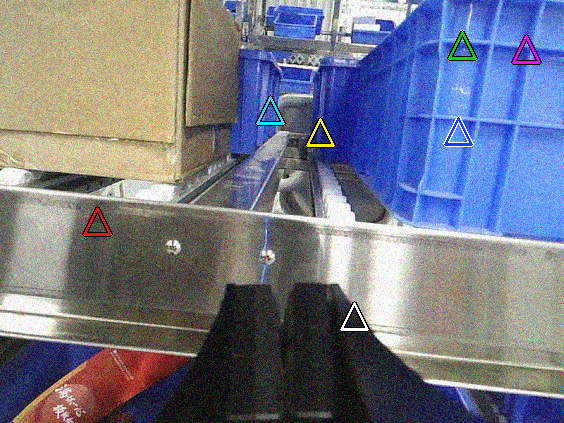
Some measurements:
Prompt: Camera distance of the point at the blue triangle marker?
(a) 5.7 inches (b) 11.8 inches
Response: b

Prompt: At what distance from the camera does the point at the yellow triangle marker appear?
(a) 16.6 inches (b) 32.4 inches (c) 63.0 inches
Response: b

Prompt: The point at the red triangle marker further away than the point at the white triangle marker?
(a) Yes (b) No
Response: a

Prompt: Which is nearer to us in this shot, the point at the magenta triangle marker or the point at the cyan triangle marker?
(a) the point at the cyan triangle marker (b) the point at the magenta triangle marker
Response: b

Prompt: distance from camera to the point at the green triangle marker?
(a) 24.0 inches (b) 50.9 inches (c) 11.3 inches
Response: c

